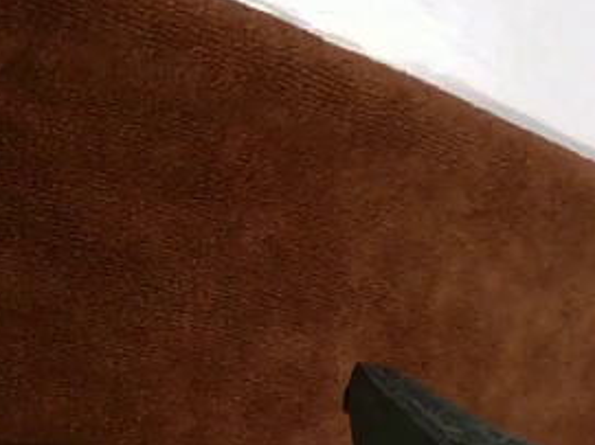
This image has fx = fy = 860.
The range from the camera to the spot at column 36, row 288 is 7 inches.
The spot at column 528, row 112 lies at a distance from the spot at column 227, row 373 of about 4 inches.
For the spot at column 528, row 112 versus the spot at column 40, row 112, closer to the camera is the spot at column 40, row 112.
